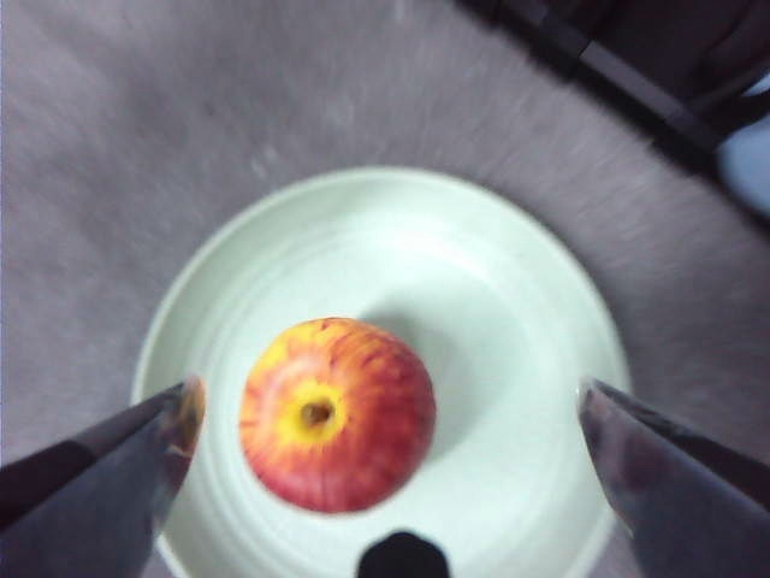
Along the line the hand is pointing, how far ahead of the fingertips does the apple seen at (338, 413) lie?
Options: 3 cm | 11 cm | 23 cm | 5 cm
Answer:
3 cm
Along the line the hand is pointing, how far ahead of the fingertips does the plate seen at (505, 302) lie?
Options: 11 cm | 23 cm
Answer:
11 cm
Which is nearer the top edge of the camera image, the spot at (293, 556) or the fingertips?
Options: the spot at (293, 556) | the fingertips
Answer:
the fingertips
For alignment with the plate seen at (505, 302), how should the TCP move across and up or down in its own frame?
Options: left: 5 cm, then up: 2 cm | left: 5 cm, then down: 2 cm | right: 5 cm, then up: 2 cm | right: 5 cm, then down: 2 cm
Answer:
right: 5 cm, then down: 2 cm
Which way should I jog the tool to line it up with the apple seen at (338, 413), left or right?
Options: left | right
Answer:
left
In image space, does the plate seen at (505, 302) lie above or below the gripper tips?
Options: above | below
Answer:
above
